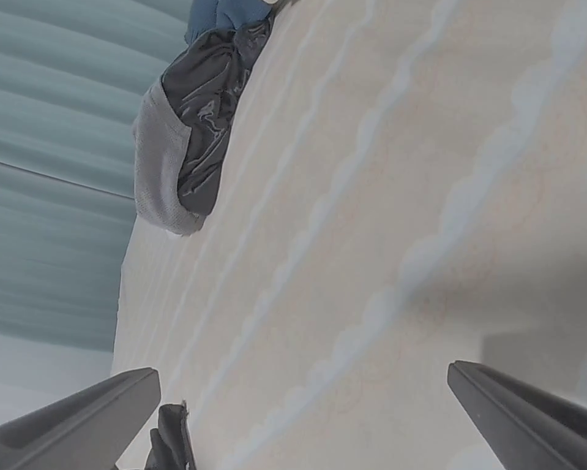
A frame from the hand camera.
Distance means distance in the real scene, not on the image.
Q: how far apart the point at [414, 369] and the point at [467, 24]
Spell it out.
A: Sixteen centimetres.
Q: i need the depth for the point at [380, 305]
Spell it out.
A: Fourteen centimetres.
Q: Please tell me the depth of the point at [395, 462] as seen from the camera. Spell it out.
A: Eleven centimetres.
